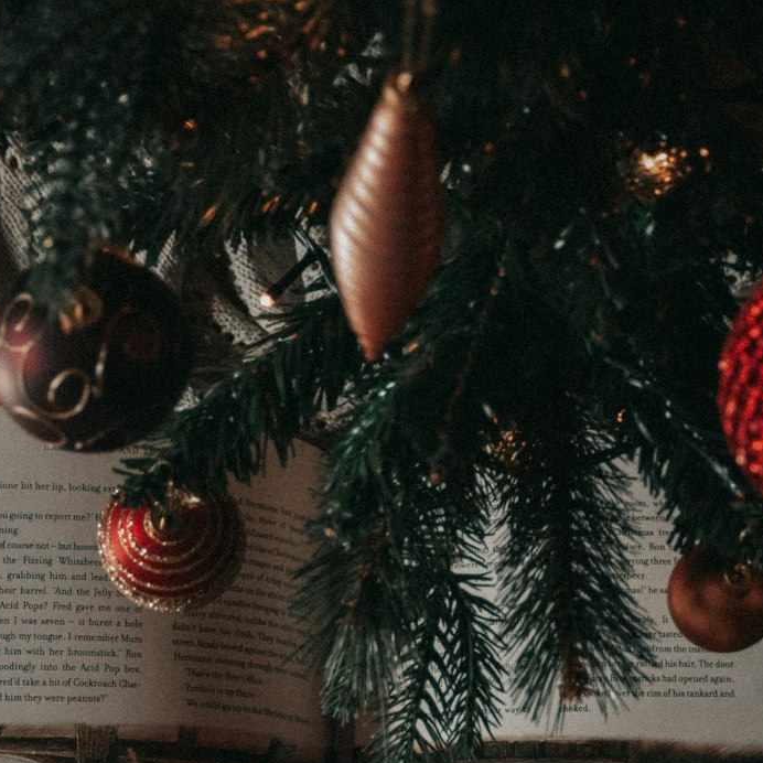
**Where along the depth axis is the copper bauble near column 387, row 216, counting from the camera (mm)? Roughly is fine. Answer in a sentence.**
The camera's distance to the copper bauble near column 387, row 216 comes out to 458 millimeters.

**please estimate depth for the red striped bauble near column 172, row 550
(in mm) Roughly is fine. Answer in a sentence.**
The depth of the red striped bauble near column 172, row 550 is 707 millimeters.

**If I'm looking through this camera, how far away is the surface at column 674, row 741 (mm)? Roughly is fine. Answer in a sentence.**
In this image, the depth of the surface at column 674, row 741 is roughly 939 millimeters.

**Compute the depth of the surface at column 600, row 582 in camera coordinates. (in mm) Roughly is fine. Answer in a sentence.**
The surface at column 600, row 582 appears at a camera distance of 670 millimeters.

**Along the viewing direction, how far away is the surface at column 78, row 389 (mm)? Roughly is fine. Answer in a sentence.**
By my estimate, the surface at column 78, row 389 is 524 millimeters from the camera.

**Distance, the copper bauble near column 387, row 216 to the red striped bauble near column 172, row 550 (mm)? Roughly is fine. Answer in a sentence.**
The actual distance between the copper bauble near column 387, row 216 and the red striped bauble near column 172, row 550 is close to 284 millimeters.

